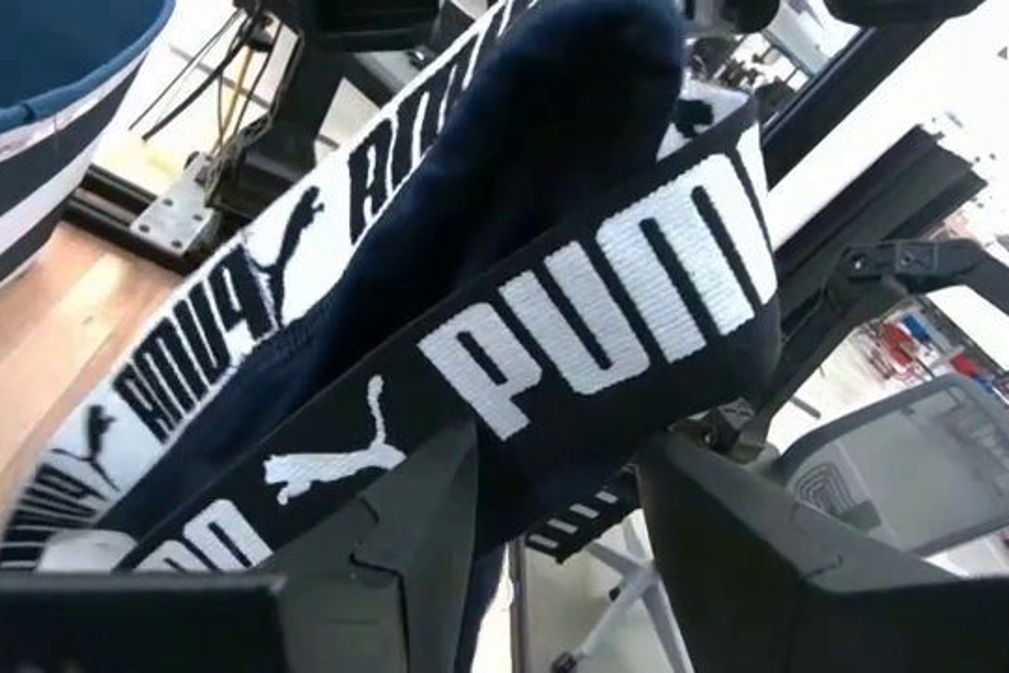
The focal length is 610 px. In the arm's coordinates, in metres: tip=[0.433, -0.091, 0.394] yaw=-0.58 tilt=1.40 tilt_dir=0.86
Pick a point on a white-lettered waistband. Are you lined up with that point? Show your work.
White-lettered waistband: at (611, 318)
Where the gripper would land if lowered vertically: (560, 448)
Offset right in the picture ≈ -0.010 m, after correcting for the viewing angle (in raw pixels, the point is right of the landing spot)
Offset up in the picture ≈ 0.002 m
Picture right, in the arm's axes = (cos(yaw), sin(yaw)) = (cos(-0.58), sin(-0.58)) = (0.836, -0.548)
Picture up, in the arm's axes = (-sin(yaw), cos(yaw)) = (0.548, 0.836)
Move = offset right · picture right + offset up · picture up = -0.010 · (0.836, -0.548) + 0.002 · (0.548, 0.836) = (-0.007, 0.007) m
New position = tip + move = (0.433, -0.091) + (-0.007, 0.007) = (0.426, -0.084) m
Distance to move = √((-0.007)² + 0.007²) = 0.010 m
Lined up (within 0.02 m)? 0.010 < 0.02, so yes
